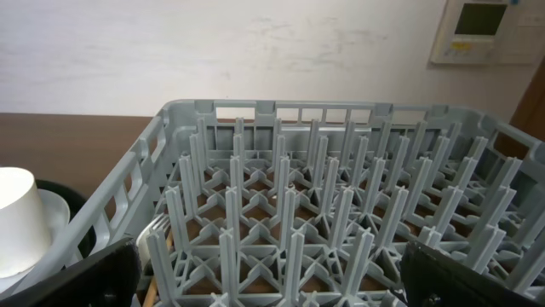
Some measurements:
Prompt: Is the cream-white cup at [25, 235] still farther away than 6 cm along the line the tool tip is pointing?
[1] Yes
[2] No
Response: [1]

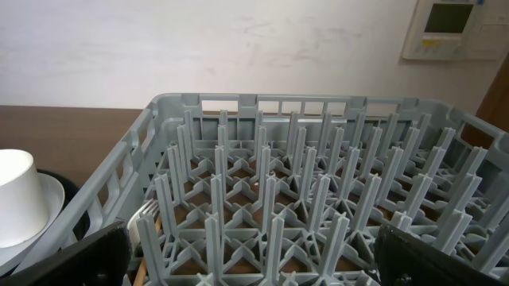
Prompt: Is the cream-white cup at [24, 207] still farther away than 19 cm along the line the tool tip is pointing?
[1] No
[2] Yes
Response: [1]

